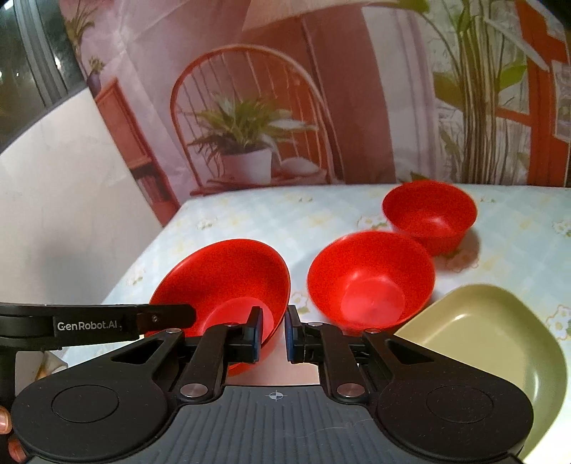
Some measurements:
Prompt: How far away does the point at 211,204 sit from the point where this was shot?
Response: approx. 22.6 in

Prompt: Let me know the depth of the point at 209,117.
Response: approx. 22.3 in

Prompt: Estimate how far from the lens the point at 82,241 is.
Response: approx. 35.9 in

Prompt: distance from the point at 448,272 to the point at 211,204?
Response: approx. 18.9 in

Prompt: Which of these two is further from the camera: the point at 489,255, the point at 178,31?
Response: the point at 178,31

Prompt: Does the camera see the point at 189,322 from a shorter distance than the point at 448,272? Answer yes or no.
Response: yes

Prompt: If I drew a straight line from the point at 82,241 to the point at 178,31, how long would it be?
Response: approx. 35.2 in

